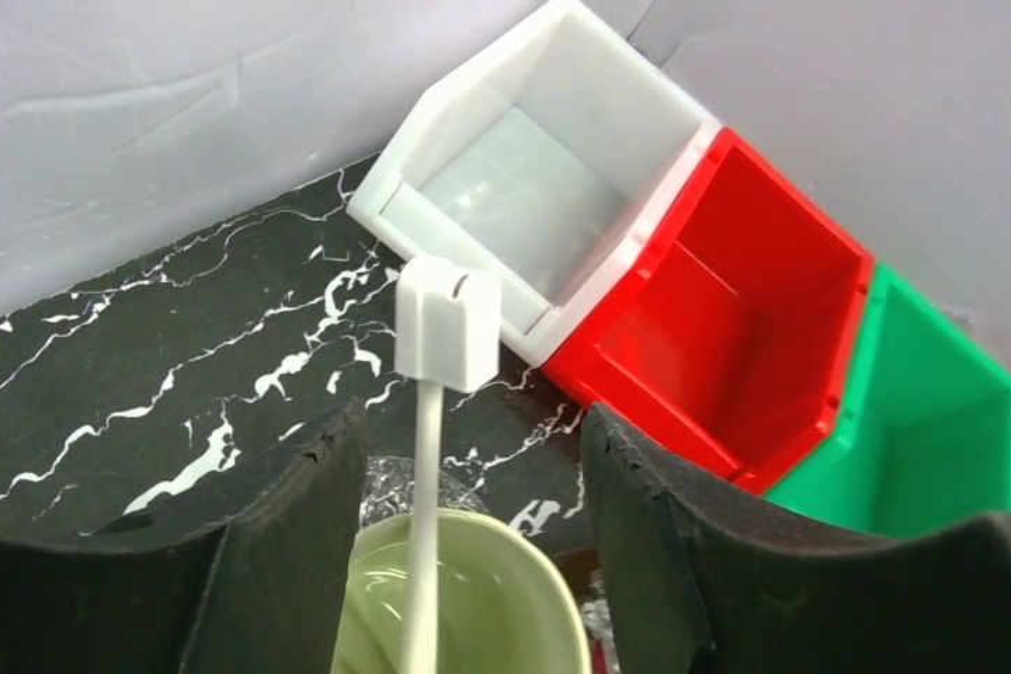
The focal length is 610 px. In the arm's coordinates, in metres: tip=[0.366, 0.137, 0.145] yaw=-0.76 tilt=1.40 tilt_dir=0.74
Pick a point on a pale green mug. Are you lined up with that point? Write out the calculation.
Pale green mug: at (511, 628)
Spot straight below the gripper: (472, 415)
Offset right in the picture: about 0.040 m
Offset up in the picture: about -0.043 m
Picture right, in the arm's axes = (cos(yaw), sin(yaw)) = (cos(-0.76), sin(-0.76)) = (0.725, -0.689)
Picture up, in the arm's axes = (-sin(yaw), cos(yaw)) = (0.689, 0.725)
Move = offset right * picture right + offset up * picture up = 0.040 * (0.725, -0.689) + (-0.043) * (0.689, 0.725) = (-0.001, -0.059) m
Goal = tip + move = (0.366, 0.137) + (-0.001, -0.059) = (0.365, 0.078) m
Distance to move = sqrt((-0.001)^2 + (-0.059)^2) = 0.059 m
Lined up (within 0.02 m)? 0.059 >= 0.02, so no
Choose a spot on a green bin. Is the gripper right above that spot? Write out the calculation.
Green bin: at (916, 464)
Spot straight below the gripper: (472, 415)
Offset right in the picture: about 0.336 m
Offset up in the picture: about 0.057 m, ignoring height (the point only appears below the landing spot because of the viewpoint)
Picture right, in the arm's axes = (cos(yaw), sin(yaw)) = (cos(-0.76), sin(-0.76)) = (0.725, -0.689)
Picture up, in the arm's axes = (-sin(yaw), cos(yaw)) = (0.689, 0.725)
Move = offset right * picture right + offset up * picture up = 0.336 * (0.725, -0.689) + 0.057 * (0.689, 0.725) = (0.283, -0.190) m
Goal = tip + move = (0.366, 0.137) + (0.283, -0.190) = (0.649, -0.053) m
Distance to move = sqrt(0.283^2 + (-0.190)^2) = 0.341 m
Lined up (within 0.02 m)? 0.341 >= 0.02, so no
